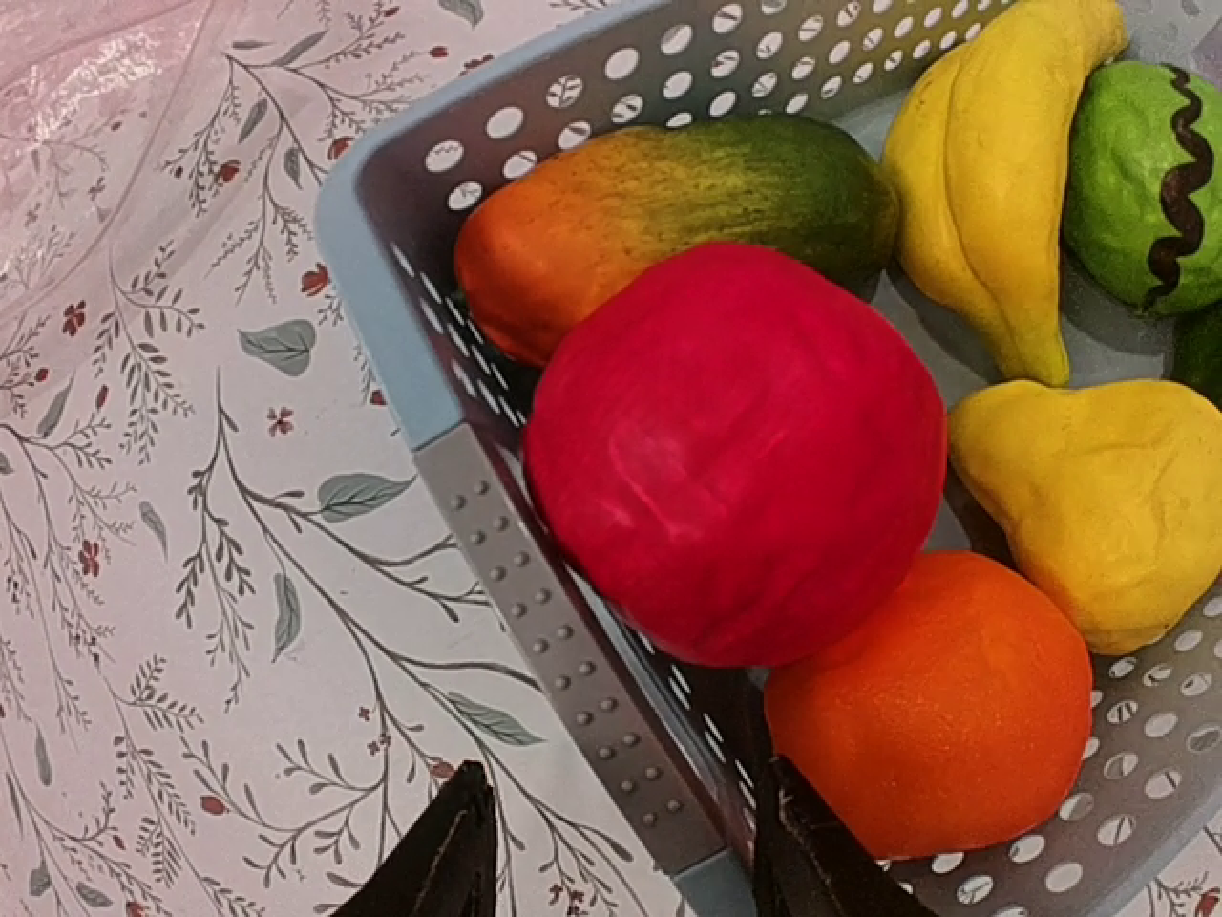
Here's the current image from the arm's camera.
Edge to edge, the red fruit at [736, 444] spans 6.1 cm.
The scene depth at the yellow banana at [978, 142] is 12.9 cm.
